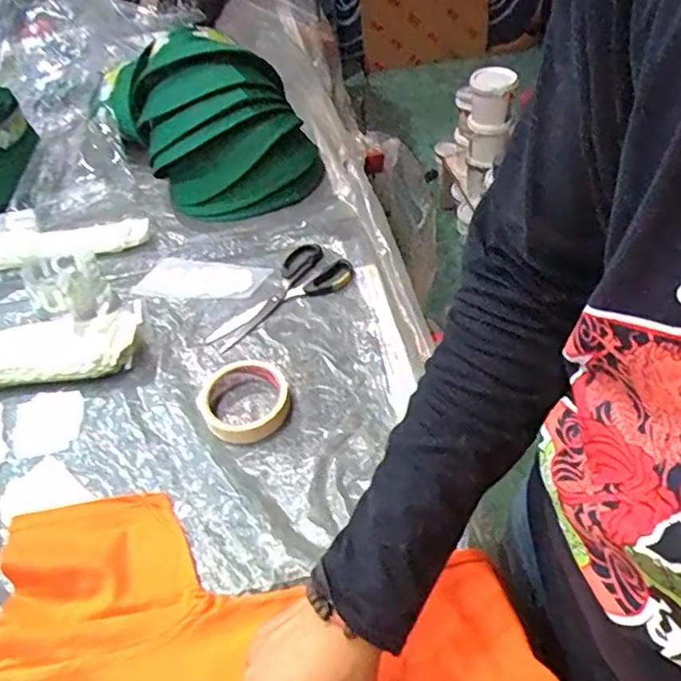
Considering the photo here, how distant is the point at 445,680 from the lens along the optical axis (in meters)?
0.443

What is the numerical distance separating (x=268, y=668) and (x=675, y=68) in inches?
15.54

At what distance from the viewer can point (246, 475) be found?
1.950 feet

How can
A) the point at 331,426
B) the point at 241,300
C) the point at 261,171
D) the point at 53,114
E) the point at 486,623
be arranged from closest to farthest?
the point at 486,623, the point at 331,426, the point at 241,300, the point at 261,171, the point at 53,114

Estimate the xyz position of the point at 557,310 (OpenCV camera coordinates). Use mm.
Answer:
(137, -19, 379)

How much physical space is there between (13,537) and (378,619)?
0.367 meters

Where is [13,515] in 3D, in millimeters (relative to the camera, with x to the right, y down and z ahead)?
(-314, 168, 578)

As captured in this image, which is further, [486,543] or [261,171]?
[261,171]

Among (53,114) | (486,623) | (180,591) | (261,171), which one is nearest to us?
(486,623)

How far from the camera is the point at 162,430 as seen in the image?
64.3 centimetres

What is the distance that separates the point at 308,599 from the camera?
407mm

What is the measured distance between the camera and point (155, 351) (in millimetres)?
724

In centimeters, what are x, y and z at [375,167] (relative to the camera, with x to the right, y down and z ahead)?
(6.0, -29.8, 103.3)

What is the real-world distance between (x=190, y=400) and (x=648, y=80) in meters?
0.549

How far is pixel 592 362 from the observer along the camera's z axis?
12.72 inches

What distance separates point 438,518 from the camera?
0.393m

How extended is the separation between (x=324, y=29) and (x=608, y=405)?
129.2cm

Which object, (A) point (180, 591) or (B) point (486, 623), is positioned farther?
(A) point (180, 591)

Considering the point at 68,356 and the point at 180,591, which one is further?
the point at 68,356

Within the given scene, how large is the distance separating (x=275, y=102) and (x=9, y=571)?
692mm

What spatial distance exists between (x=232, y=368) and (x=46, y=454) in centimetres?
21.3

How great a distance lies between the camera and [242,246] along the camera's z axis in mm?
853

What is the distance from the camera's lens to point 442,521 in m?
0.396
